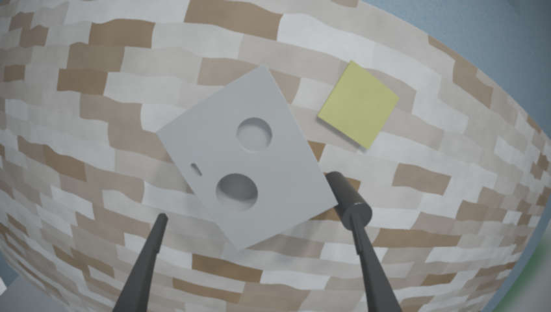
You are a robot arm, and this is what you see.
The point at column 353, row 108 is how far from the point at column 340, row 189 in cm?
8.5 centimetres
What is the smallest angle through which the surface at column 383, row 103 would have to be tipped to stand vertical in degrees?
90°
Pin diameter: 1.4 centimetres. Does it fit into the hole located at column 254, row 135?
yes
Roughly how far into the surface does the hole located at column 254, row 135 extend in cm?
0.5 centimetres
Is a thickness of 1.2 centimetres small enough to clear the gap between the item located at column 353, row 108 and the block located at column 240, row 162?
yes
